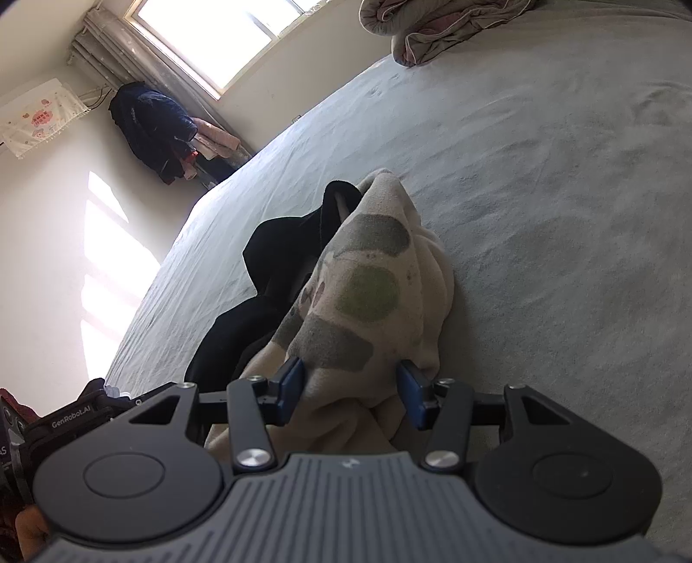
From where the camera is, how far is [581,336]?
0.463ft

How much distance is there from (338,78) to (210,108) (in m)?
1.078

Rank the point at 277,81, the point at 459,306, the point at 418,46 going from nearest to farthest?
the point at 459,306
the point at 418,46
the point at 277,81

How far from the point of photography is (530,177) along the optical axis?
9.11 inches

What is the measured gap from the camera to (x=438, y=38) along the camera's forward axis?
614 millimetres

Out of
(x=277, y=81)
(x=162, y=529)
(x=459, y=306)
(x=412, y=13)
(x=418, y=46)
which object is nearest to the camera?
(x=162, y=529)

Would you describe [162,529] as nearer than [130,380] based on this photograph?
Yes

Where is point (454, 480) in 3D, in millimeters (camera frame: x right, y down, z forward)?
(20, 36, 49)

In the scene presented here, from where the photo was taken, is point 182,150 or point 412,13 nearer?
point 412,13

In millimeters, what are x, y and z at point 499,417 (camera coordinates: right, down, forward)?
(44, 38, 81)

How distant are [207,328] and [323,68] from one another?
7.354 ft

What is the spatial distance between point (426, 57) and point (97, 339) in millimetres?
2112

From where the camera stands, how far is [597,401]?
11.6 centimetres

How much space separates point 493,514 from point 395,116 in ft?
1.970

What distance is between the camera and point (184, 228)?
1.560 meters

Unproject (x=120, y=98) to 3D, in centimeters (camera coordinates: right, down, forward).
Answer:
(-184.6, -153.2, 177.2)

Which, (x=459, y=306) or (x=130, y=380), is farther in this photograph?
(x=130, y=380)

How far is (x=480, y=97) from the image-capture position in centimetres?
36.4

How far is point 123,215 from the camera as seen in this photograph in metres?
1.905

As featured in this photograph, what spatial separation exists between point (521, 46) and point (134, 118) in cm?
258.7

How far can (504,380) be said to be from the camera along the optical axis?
0.526 feet

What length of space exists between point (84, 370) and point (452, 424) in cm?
205.5

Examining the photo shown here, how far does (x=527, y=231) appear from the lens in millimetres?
206
